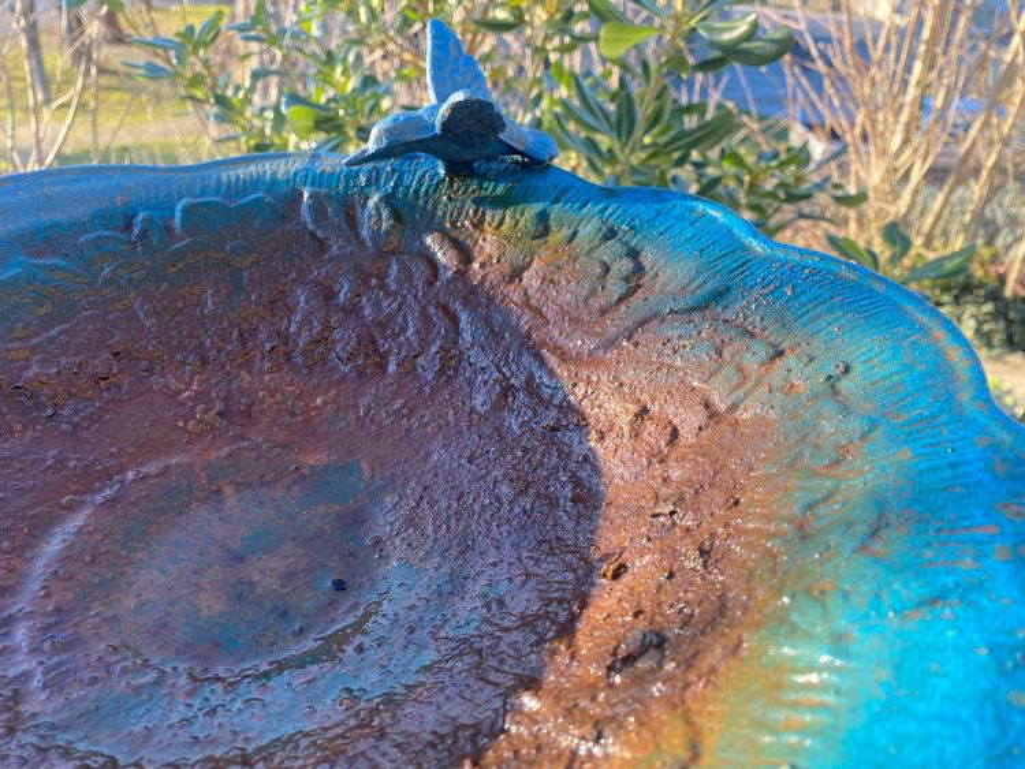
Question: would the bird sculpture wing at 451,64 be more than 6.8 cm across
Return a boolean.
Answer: False

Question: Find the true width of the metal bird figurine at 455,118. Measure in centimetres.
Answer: That'd be about 9.6 cm.

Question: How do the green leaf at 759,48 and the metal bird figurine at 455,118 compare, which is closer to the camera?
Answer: The metal bird figurine.

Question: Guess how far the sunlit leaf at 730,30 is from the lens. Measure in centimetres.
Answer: It's roughly 88.5 cm from the lens.

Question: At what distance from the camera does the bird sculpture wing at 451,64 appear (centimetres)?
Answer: About 82.1 cm.

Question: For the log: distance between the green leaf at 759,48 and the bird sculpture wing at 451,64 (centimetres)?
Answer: Approximately 20.1 cm.

